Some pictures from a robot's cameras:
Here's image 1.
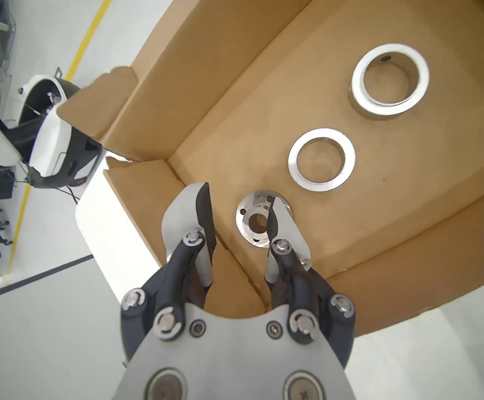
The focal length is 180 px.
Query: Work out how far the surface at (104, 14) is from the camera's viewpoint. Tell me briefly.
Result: Close to 113.7 centimeters.
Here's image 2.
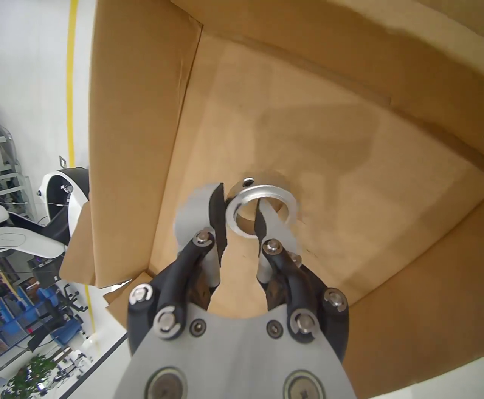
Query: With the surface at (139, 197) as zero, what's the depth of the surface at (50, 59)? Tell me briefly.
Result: Looks like 109.4 centimeters.
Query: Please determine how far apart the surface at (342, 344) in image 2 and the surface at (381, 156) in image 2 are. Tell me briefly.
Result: 9.9 centimeters or so.
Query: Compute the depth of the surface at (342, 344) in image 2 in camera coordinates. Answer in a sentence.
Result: It's about 5.9 centimeters away.
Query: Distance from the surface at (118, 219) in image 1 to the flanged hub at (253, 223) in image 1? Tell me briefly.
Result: About 21.6 centimeters apart.
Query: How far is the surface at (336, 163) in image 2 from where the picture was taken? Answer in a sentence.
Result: The surface at (336, 163) in image 2 sits about 11.4 centimeters away.
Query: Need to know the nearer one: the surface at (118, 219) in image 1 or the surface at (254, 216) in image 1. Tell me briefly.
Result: The surface at (254, 216) in image 1.
